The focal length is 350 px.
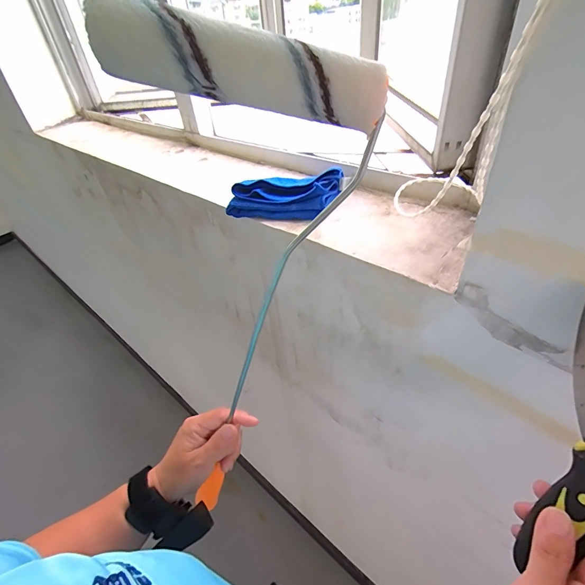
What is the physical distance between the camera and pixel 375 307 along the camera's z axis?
0.391 meters

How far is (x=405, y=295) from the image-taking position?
1.144 feet

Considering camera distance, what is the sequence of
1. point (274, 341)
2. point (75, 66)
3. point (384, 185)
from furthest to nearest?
point (75, 66) > point (274, 341) > point (384, 185)

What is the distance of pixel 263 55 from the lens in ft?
0.578

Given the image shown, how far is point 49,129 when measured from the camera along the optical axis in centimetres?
94.4

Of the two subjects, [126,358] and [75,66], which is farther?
[126,358]

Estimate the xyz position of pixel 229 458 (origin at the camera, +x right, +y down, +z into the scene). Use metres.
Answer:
(-0.069, 0.183, 0.387)

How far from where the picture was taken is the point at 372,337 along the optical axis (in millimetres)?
421

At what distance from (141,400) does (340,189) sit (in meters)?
1.992

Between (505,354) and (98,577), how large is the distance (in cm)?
34.2

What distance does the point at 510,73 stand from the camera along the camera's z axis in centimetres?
20.4

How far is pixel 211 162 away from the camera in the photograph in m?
0.658

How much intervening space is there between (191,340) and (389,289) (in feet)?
4.910

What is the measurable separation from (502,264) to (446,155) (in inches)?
9.17

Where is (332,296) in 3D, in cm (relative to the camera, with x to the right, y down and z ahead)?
(5.0, 0.6, 43.4)

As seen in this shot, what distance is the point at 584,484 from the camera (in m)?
0.229

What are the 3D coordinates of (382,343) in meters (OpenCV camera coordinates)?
(0.105, 0.059, 0.413)

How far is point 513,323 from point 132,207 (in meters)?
0.733

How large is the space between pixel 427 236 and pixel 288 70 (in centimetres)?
25.7

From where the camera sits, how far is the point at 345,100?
0.184 meters

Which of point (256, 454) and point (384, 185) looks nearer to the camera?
point (384, 185)

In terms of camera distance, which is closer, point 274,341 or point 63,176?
point 274,341

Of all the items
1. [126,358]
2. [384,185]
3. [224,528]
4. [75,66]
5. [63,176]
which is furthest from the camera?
[126,358]
